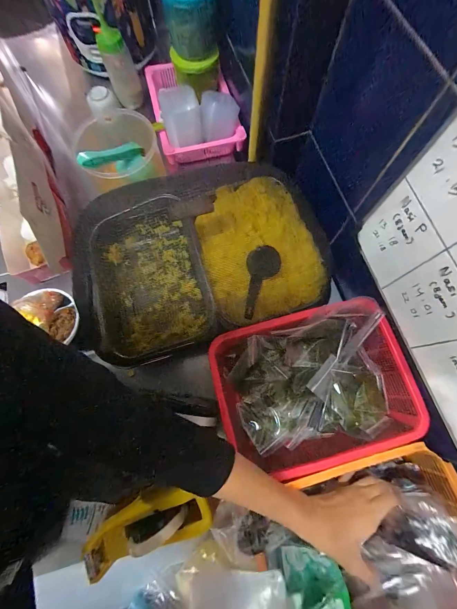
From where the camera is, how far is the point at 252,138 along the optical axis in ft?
1.62

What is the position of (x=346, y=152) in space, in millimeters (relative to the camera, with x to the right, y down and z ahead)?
(248, -318, 520)

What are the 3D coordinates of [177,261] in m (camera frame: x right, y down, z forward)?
(-0.105, -0.090, 0.516)

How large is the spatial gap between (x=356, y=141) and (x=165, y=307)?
1.683ft

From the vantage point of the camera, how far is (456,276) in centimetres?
26.8

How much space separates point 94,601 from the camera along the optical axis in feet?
1.28

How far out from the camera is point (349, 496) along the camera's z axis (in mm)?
333

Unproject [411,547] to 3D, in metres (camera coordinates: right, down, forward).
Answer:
(0.205, 0.272, 0.278)

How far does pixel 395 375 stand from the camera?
0.42 m

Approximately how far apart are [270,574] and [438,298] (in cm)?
36.9

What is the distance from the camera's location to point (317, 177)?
1.857 ft

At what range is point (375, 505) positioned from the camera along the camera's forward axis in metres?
0.32

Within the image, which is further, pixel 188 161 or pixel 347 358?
pixel 188 161

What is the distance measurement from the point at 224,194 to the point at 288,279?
0.689 feet

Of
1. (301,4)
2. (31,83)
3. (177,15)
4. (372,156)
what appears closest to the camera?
(301,4)

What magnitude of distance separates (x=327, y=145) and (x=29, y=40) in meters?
1.01

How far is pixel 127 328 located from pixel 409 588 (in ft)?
1.84

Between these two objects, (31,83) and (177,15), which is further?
(31,83)

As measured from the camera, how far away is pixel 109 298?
0.50 m

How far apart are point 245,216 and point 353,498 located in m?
0.47

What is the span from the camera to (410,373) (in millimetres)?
393

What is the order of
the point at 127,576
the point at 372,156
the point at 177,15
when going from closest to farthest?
1. the point at 127,576
2. the point at 372,156
3. the point at 177,15

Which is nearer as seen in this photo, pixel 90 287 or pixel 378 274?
pixel 378 274
